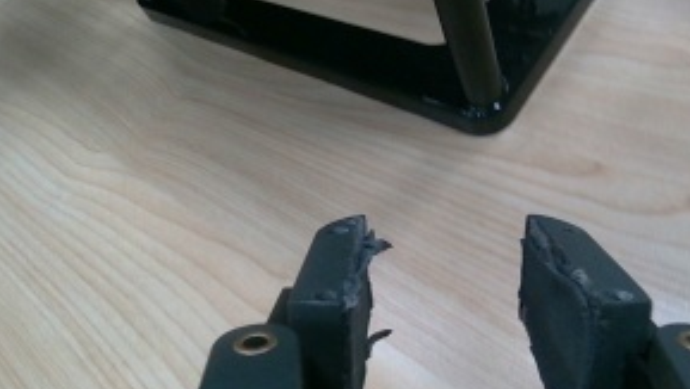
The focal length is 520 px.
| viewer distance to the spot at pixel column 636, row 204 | 168 millimetres |
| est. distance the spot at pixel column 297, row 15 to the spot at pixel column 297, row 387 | 251 millimetres |
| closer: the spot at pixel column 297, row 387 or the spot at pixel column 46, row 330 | the spot at pixel column 297, row 387 |
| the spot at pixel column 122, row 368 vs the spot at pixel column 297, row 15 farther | the spot at pixel column 297, row 15 |
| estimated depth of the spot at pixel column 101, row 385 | 223 millimetres |
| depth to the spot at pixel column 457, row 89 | 212 millimetres |
